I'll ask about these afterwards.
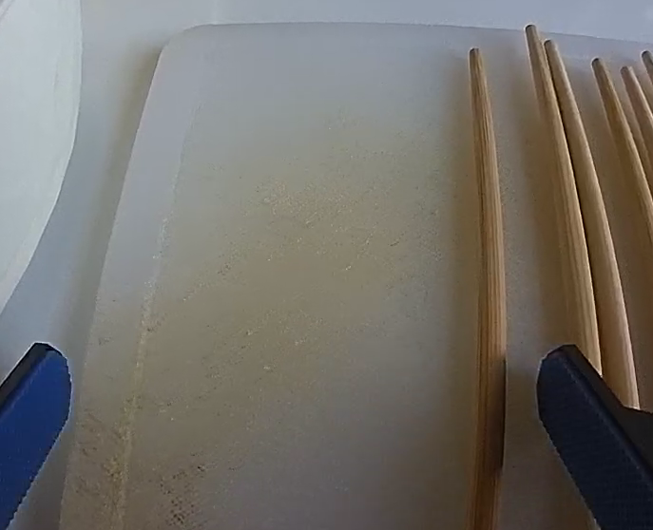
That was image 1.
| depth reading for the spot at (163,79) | 167 millimeters |
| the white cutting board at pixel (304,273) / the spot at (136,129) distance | 67 millimeters |
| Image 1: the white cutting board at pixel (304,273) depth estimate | 134 millimeters |
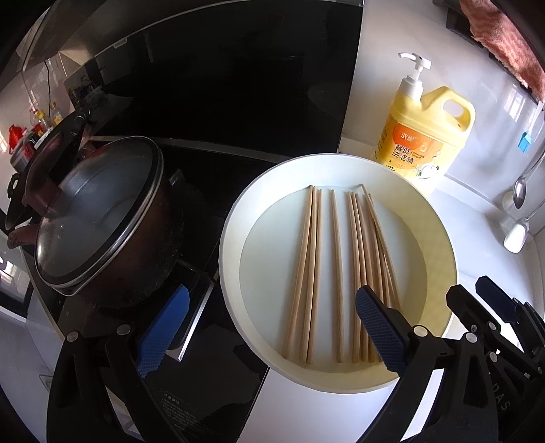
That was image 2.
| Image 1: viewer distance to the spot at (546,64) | 166 millimeters |
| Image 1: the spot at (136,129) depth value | 157 millimeters |
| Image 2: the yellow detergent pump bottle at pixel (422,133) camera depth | 217 millimeters |
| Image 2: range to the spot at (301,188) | 306 millimeters |
